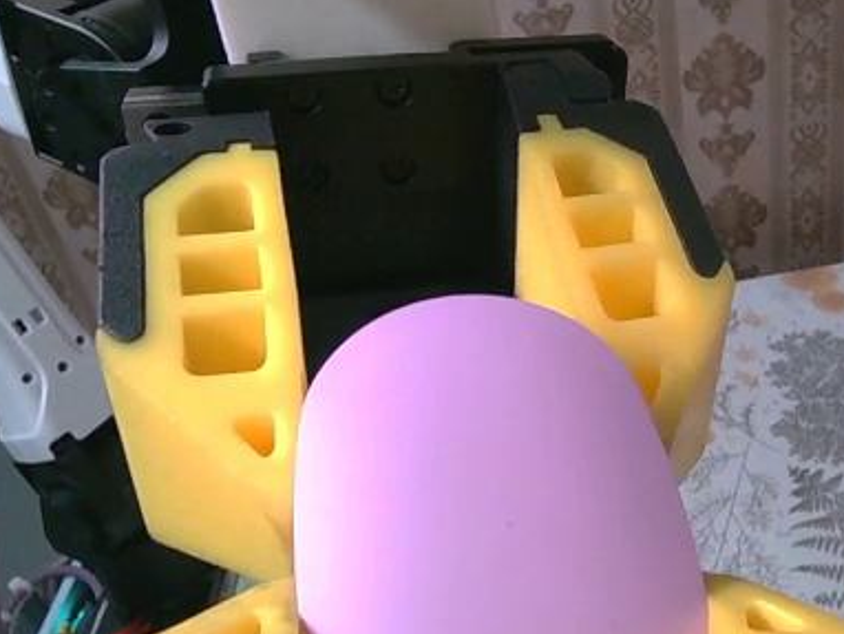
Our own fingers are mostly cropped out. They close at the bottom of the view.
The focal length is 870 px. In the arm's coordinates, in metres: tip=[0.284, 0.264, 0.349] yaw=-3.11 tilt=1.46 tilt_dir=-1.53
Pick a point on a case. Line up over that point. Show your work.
Case: at (498, 577)
Going straight down, the gripper lands at: (501, 628)
Offset right in the image ≈ 0.002 m
Offset up in the image ≈ -0.006 m (as if seen from straight overhead; perspective puts the point's pixel above the landing spot)
Image right, in the arm's axes = (cos(yaw), sin(yaw)) = (cos(-3.11), sin(-3.11)) = (-1.000, -0.032)
Image up, in the arm's axes = (-sin(yaw), cos(yaw)) = (0.032, -1.000)
Move = offset right · image right + offset up · image up = 0.002 · (-1.000, -0.032) + (-0.006) · (0.032, -1.000) = (-0.002, 0.006) m
New position = tip + move = (0.284, 0.264) + (-0.002, 0.006) = (0.282, 0.270) m
Length of the move = √((-0.002)² + 0.006²) = 0.006 m
Lined up already (within 0.02 m)? 0.006 < 0.02, so yes
